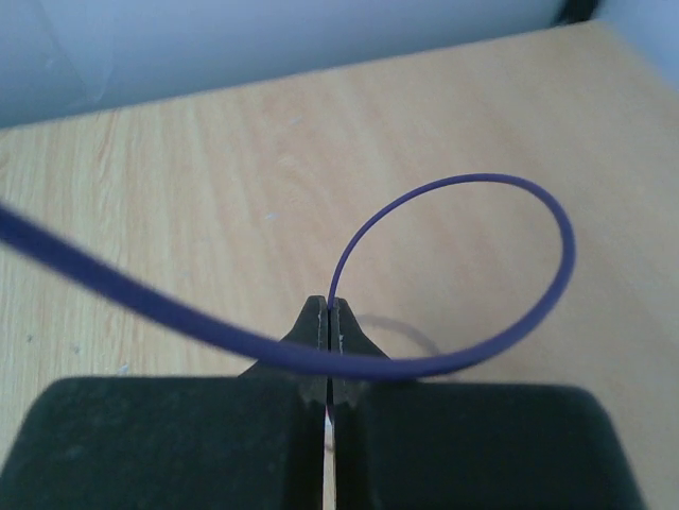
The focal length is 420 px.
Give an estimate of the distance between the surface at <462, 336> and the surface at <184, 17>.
About 35 centimetres apart.

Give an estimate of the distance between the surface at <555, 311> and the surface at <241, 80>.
About 35 centimetres apart.

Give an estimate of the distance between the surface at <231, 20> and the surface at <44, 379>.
About 32 centimetres apart.

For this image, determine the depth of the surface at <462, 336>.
About 25 centimetres.

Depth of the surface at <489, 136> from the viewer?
33 centimetres, roughly.

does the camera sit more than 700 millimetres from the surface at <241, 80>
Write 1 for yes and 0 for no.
0

